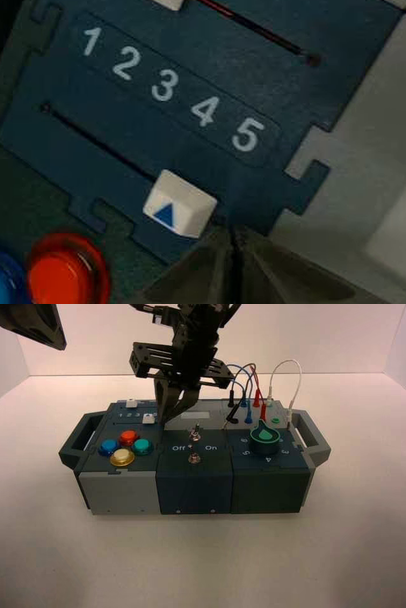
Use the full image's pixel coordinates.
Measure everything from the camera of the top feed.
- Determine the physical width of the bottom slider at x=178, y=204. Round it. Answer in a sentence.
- A gripper closing on the bottom slider at x=178, y=204 needs an opening of about 2 cm.
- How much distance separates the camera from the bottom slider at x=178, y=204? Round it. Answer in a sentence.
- From the viewpoint of this photo, the bottom slider at x=178, y=204 is 14 cm away.
